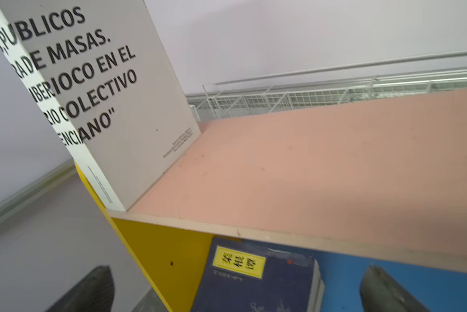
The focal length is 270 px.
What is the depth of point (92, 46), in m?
0.28
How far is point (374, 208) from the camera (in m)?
0.19
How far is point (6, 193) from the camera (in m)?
0.55
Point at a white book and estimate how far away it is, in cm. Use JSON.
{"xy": [76, 38], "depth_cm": 26.8}
